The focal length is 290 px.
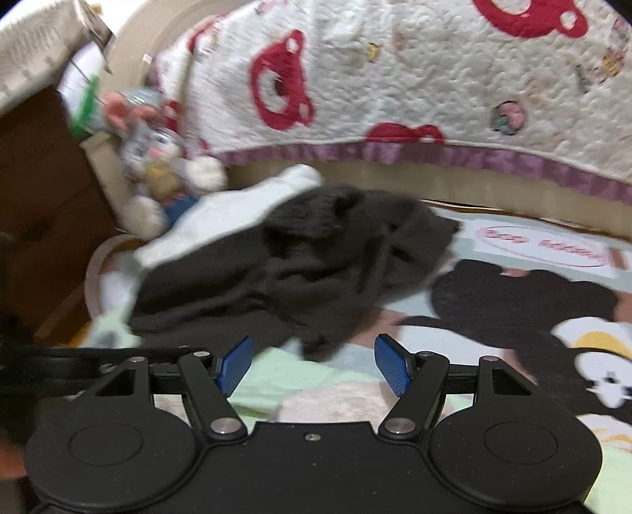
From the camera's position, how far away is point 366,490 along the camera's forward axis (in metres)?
0.040

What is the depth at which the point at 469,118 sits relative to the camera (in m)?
0.429

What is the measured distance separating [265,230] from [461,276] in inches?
11.84

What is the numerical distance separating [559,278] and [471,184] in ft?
0.872

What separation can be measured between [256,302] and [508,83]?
1.870 feet

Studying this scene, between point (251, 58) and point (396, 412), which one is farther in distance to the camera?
point (251, 58)

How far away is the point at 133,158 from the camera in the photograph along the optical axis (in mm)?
681

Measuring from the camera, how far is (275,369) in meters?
0.348

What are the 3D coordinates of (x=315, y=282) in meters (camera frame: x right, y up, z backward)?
(0.004, -0.011, -0.375)

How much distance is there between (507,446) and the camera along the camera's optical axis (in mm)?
43

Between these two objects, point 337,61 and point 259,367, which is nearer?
point 259,367

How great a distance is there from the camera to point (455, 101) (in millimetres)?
423

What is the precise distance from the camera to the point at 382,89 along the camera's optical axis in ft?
1.559

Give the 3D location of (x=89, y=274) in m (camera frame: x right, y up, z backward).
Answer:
(-0.512, -0.002, -0.534)

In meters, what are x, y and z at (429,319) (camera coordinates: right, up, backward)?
(0.155, -0.060, -0.363)

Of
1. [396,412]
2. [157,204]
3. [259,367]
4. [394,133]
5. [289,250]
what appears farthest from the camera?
[157,204]

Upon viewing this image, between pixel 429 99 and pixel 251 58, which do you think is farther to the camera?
pixel 251 58

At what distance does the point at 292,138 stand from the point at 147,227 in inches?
16.85

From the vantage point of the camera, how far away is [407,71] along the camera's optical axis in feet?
1.413

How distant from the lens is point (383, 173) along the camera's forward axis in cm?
61.6

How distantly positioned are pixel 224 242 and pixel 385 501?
47.8 centimetres

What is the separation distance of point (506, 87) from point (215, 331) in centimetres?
62.8

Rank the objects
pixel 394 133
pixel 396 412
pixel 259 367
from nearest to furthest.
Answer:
pixel 396 412
pixel 259 367
pixel 394 133
